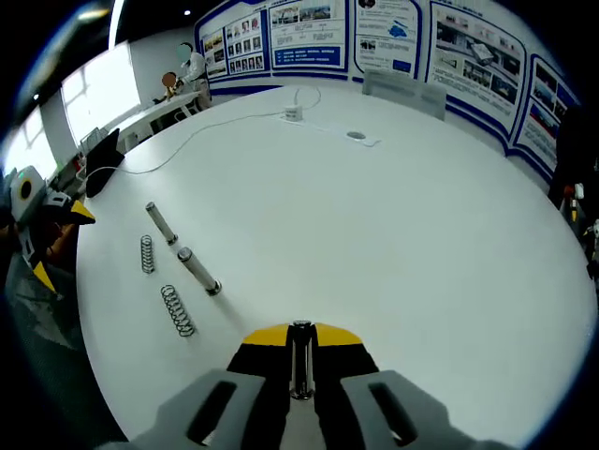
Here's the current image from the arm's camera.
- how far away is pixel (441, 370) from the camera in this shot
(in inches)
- About 4.1 in.
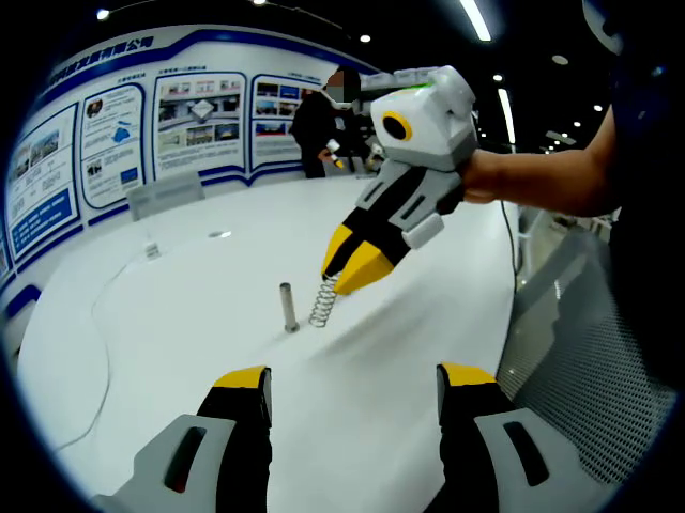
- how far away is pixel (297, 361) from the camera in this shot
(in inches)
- About 8.1 in.
